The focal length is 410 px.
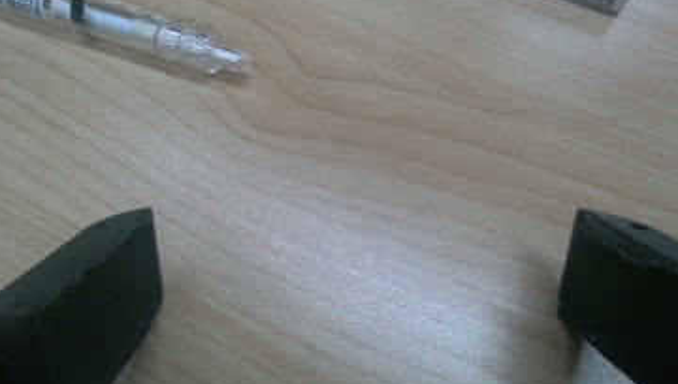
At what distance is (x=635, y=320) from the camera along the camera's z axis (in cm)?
7.1

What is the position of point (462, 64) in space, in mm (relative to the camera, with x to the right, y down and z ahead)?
(39, -41, 133)

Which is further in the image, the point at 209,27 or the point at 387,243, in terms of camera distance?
the point at 209,27

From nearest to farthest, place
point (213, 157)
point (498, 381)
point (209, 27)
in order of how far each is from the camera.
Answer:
point (498, 381) → point (213, 157) → point (209, 27)

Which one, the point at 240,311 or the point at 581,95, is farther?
the point at 581,95

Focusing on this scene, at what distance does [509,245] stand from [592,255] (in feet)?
0.099

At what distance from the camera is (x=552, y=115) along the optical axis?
12.6 centimetres

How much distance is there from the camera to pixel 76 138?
11.6cm

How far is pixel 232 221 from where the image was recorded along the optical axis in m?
0.107

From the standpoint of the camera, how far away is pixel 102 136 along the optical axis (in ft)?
0.382

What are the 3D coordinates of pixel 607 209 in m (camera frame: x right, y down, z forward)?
(0.073, 0.005, 0.114)

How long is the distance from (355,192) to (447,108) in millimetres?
40

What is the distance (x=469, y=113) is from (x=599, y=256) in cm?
6.1

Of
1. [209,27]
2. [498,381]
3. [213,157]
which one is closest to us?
[498,381]

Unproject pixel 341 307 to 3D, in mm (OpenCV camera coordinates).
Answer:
(1, 28, 99)

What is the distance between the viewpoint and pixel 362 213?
0.359ft

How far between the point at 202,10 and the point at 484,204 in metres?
0.113

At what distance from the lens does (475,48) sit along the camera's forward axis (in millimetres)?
137

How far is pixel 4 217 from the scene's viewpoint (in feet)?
0.341

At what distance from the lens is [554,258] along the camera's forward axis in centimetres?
10.7

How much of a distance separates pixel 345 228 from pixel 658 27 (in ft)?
0.427
